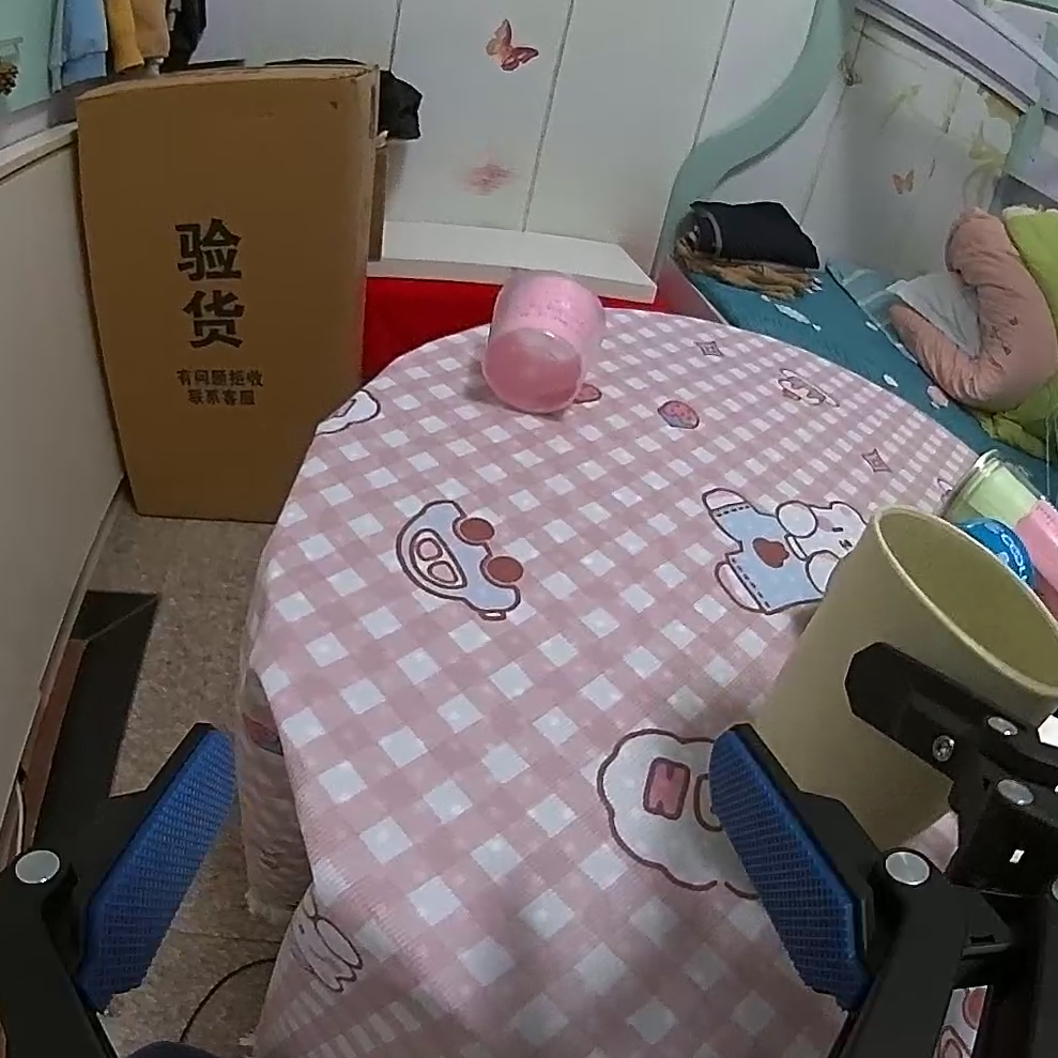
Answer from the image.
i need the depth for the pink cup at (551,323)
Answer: approx. 33.2 cm
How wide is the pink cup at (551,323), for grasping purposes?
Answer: approx. 5.5 cm
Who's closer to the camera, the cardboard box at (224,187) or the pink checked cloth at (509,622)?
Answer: the pink checked cloth
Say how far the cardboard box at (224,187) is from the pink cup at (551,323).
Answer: approx. 73.2 cm
